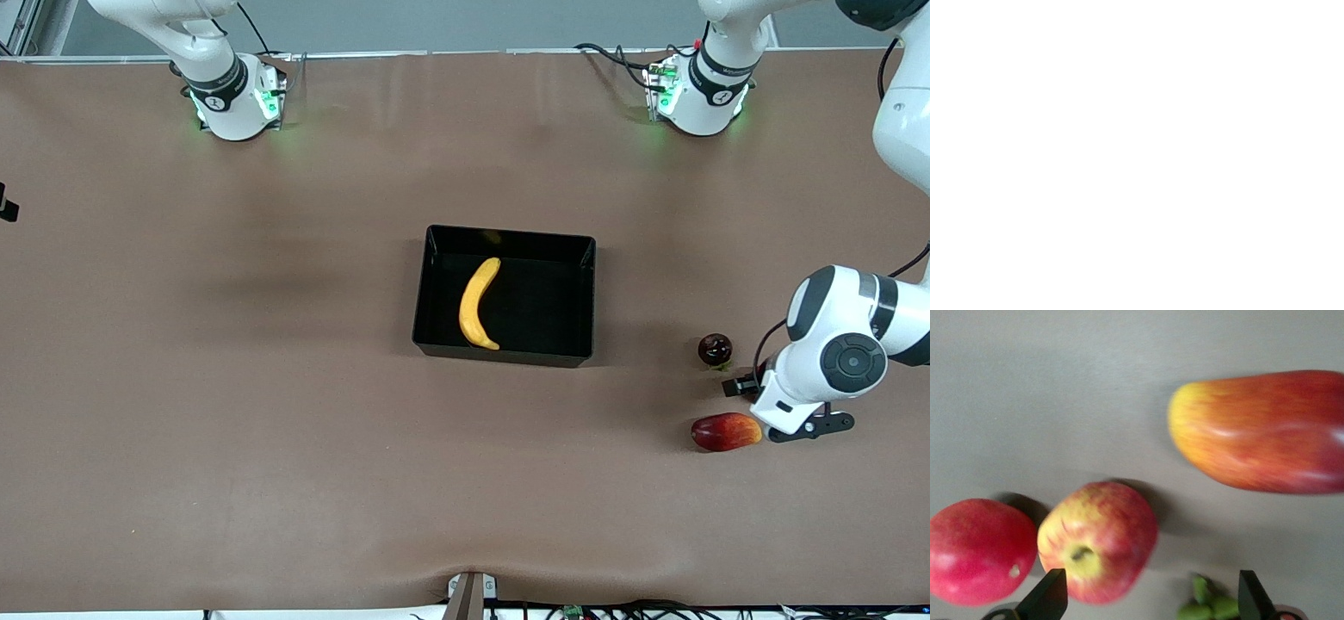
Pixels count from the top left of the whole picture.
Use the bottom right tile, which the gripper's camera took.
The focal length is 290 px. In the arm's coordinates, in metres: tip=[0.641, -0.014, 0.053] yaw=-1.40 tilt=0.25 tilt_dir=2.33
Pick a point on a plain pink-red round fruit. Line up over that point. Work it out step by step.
Plain pink-red round fruit: pixel (979, 551)
Going straight down, the gripper lands at: (1173, 540)
Error right in the picture ~ -0.116 m
Error up in the picture ~ 0.011 m (measured parallel to the ground, though from here the point appears below the landing spot)
Picture right, in the arm's axes = (cos(yaw), sin(yaw)) = (cos(-1.40), sin(-1.40)) = (0.170, -0.985)
Picture up, in the arm's axes = (-sin(yaw), cos(yaw)) = (0.985, 0.170)
Move = error right * picture right + error up * picture up = -0.116 * (0.170, -0.985) + 0.011 * (0.985, 0.170) = (-0.009, 0.116) m
Target = tip + move = (0.641, -0.014) + (-0.009, 0.116) = (0.632, 0.102) m
Length of the move = sqrt((-0.009)**2 + 0.116**2) = 0.116 m
Already lined up (within 0.02 m)? 0.116 >= 0.02, so no
